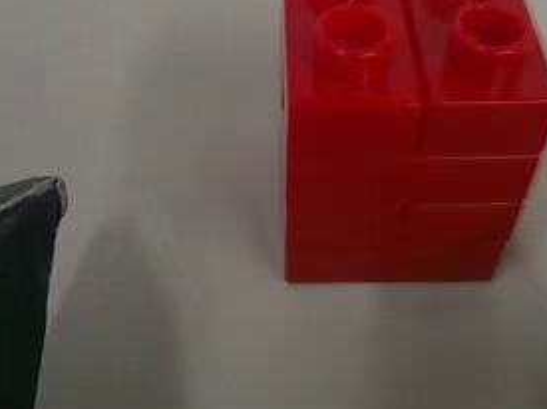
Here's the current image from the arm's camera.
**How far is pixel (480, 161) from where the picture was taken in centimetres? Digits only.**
9.7

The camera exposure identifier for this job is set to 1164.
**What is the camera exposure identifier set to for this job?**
The camera exposure identifier is set to 1164.

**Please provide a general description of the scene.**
Several glossy red toy building bricks are assembled into a block on a plain, pale grey surface. A dark object, probably part of the gripper, enters the view at the left edge. Soft shadows fall across the surface.

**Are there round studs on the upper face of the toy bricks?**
Yes, round studs are visible on the upper face.

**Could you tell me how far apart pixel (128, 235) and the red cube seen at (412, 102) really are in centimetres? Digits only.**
4.9

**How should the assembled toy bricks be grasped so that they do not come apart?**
Grip opposite sides firmly, low down.

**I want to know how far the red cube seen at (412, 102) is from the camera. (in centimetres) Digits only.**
8.9

